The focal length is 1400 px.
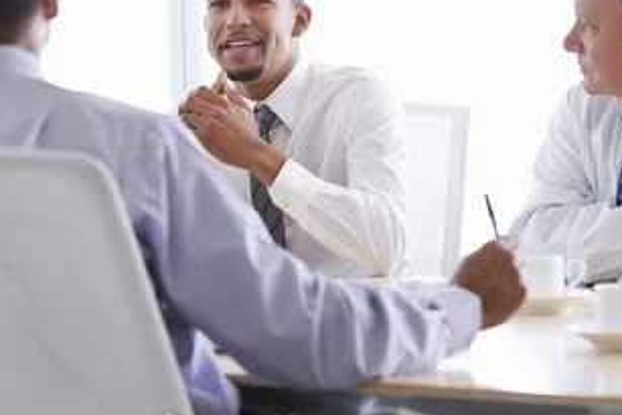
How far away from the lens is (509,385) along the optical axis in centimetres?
145

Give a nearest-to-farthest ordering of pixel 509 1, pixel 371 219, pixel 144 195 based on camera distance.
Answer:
pixel 144 195, pixel 371 219, pixel 509 1

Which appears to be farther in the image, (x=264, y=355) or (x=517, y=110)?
(x=517, y=110)

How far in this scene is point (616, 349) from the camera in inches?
65.8

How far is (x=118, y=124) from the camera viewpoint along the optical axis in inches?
57.4

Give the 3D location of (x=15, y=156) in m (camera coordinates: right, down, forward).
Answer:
(-0.27, -0.05, 1.27)

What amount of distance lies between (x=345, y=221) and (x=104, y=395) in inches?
57.4

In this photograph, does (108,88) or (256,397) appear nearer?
(256,397)

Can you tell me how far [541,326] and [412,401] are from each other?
525 millimetres

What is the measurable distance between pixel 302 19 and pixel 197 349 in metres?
2.00

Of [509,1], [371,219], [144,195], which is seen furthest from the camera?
[509,1]

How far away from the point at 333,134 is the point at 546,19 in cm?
182

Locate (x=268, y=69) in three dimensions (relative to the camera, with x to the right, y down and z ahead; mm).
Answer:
(-101, -327, 3312)

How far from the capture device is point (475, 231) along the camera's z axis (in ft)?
16.4

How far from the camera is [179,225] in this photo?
144 centimetres

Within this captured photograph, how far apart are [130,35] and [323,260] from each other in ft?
9.10

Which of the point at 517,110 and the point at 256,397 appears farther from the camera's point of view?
the point at 517,110

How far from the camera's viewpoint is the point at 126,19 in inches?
215

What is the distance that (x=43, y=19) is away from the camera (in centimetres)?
160

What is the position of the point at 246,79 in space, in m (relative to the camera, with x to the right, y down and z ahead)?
(-0.15, -0.30, 3.34)

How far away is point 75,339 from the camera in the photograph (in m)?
1.33

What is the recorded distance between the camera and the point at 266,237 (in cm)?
147

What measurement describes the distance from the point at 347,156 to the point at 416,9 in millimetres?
2016
